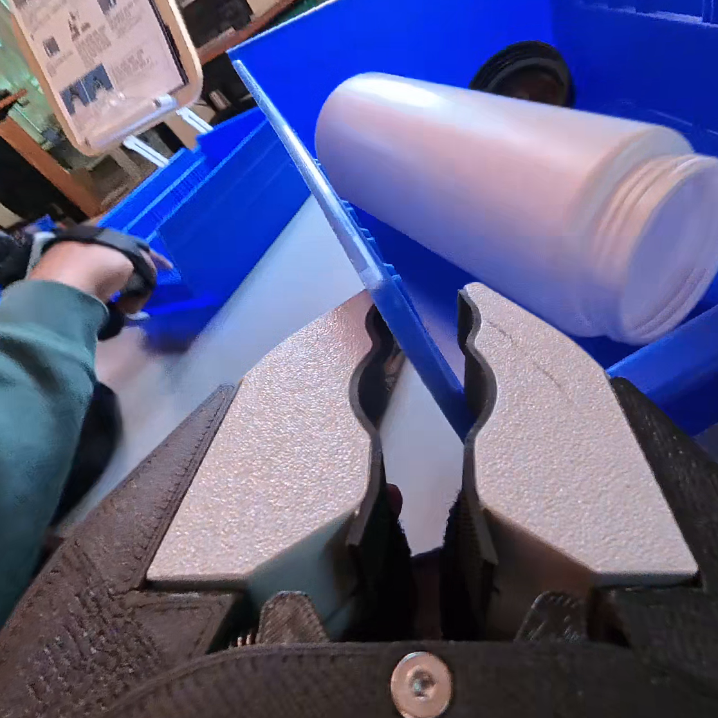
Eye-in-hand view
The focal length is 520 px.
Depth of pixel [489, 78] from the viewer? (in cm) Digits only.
28.9

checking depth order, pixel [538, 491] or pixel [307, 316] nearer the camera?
pixel [538, 491]

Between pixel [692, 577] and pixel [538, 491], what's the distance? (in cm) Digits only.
2.1

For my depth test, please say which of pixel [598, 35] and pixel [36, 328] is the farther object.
pixel [36, 328]

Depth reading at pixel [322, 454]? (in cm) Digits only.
8.2

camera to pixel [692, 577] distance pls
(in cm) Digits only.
5.9

